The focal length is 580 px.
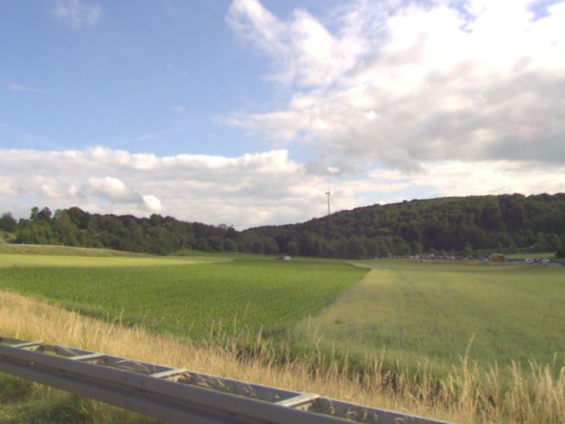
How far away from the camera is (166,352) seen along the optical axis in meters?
21.9

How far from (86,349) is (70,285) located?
5934cm

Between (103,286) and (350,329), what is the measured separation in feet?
144

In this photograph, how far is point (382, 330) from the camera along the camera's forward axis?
1235 inches

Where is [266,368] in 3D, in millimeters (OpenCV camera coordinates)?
(-637, 6150, 23054)

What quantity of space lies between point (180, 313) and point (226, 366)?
869 inches

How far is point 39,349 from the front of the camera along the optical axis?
1058 centimetres

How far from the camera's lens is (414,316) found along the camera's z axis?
41527 mm

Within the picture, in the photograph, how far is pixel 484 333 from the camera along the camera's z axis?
35380mm

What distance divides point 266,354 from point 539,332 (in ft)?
75.0

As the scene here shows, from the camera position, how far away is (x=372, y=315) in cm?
4026

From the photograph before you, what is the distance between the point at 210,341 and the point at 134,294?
105 ft

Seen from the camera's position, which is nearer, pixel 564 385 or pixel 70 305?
pixel 564 385

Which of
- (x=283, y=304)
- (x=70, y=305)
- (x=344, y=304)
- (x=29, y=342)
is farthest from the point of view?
(x=283, y=304)

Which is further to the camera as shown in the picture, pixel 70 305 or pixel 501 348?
pixel 70 305

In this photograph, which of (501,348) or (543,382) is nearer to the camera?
(543,382)

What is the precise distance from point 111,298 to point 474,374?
38789 millimetres

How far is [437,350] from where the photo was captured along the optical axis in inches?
1092

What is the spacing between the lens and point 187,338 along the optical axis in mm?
29180

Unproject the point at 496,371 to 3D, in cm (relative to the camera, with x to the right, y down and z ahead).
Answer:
(844, 612, 2279)

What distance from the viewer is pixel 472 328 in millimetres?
35096

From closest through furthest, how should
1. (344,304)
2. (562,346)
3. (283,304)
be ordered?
(562,346) < (344,304) < (283,304)

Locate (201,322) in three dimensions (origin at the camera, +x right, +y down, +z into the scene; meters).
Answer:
(-5.12, 6.77, 36.14)
